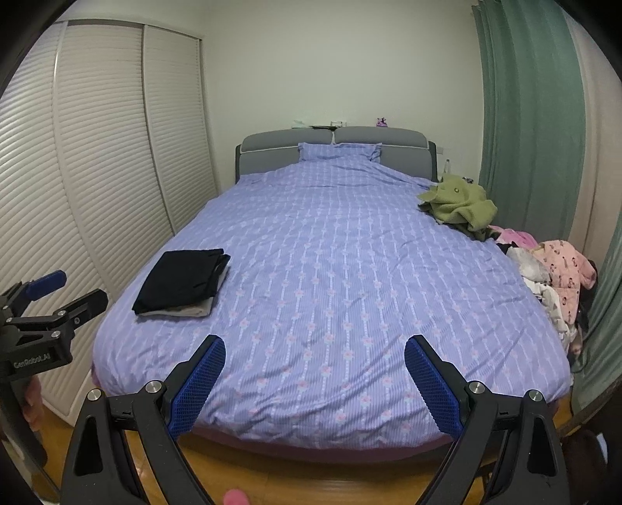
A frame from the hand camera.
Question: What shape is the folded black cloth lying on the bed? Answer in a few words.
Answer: Roughly rectangular and flat

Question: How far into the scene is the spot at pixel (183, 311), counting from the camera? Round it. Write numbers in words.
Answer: Sixty-five centimetres.

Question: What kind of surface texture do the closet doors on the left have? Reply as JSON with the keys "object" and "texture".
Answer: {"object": "closet doors", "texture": "horizontal ridges"}

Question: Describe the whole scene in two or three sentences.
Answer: This is a bedroom with a large bed in the middle, white sliding closet doors on the left and green curtains on the right. Folded dark clothing lies on the left of the bed, an olive garment lies near the headboard on the right, and more clothes are piled beside the bed. Black gripper jaws with blue pads reach in from the bottom of the view.

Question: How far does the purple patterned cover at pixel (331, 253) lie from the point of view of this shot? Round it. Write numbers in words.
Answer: Eighty-eight centimetres.

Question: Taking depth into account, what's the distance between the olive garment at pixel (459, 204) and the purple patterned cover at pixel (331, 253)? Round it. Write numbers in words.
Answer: Sixty-seven centimetres.

